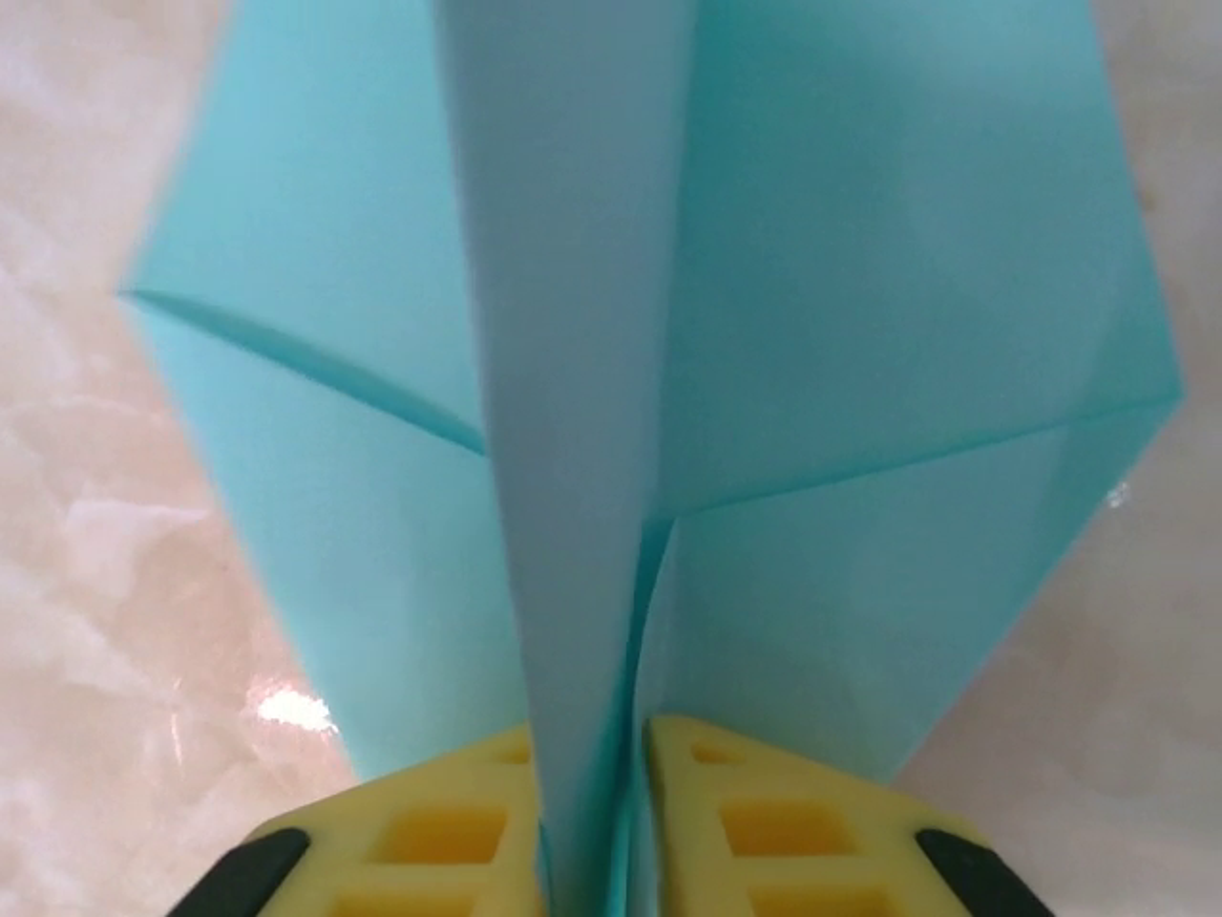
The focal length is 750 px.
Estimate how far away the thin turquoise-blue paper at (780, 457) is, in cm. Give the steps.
Real span ~ 10.8 cm
Opposite edges: (205, 457), (1135, 457)
Apparent span = 1135 - 205 = 930 px
Distance = focal length * real span / apparent span = 750 * 10.8 / 930 = 8.7 cm
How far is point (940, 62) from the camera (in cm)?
7.5
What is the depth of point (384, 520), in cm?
9.3
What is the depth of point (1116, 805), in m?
0.084
